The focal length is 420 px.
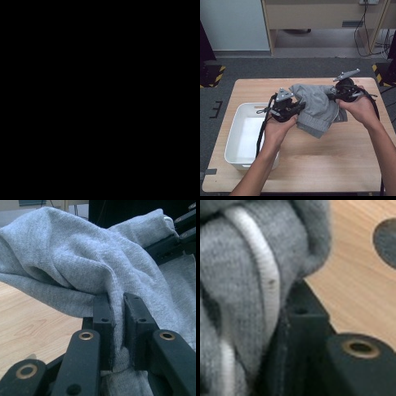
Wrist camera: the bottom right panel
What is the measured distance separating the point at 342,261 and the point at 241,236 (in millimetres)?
275

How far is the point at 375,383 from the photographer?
67 mm

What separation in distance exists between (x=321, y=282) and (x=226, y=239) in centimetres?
26.0

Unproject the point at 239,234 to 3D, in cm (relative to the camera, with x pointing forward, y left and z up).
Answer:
(7.6, 1.0, 1.1)

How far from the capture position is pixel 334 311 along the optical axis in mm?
329

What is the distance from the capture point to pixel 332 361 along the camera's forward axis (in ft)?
0.24

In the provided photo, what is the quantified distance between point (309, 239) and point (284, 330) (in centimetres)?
2.0

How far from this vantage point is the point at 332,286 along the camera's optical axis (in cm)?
33.6

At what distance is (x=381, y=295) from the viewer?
34.5cm

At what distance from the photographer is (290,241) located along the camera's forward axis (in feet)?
0.27

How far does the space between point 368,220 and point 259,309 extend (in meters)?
0.30

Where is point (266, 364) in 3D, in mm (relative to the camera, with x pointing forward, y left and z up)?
(84, 6, -13)

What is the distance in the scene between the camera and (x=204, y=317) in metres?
0.08

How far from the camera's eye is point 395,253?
372mm

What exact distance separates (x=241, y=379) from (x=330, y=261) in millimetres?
268

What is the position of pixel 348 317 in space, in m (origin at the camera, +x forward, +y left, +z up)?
(0.330, -0.034, -0.013)

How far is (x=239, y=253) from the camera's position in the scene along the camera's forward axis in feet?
0.25
